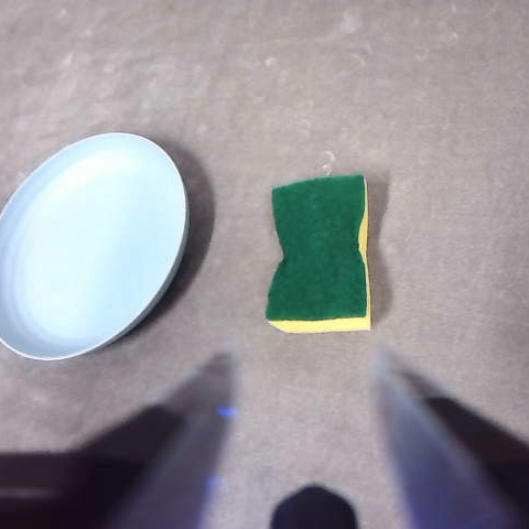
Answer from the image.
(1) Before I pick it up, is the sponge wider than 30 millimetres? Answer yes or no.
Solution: Yes
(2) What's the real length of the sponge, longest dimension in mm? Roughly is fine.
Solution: 104 millimetres, roughly.
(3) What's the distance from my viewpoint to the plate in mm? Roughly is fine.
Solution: Approximately 431 millimetres.
